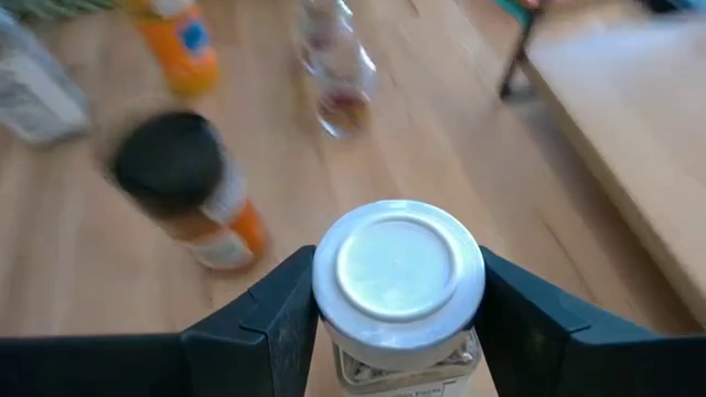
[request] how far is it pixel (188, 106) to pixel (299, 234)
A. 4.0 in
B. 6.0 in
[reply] B
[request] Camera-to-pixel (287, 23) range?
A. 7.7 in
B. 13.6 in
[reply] B
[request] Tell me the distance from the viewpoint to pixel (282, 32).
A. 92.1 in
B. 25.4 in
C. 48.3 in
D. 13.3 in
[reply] D
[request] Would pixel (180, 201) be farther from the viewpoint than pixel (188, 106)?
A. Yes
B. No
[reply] B
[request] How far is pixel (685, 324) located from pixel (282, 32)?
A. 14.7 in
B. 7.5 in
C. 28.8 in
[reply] A
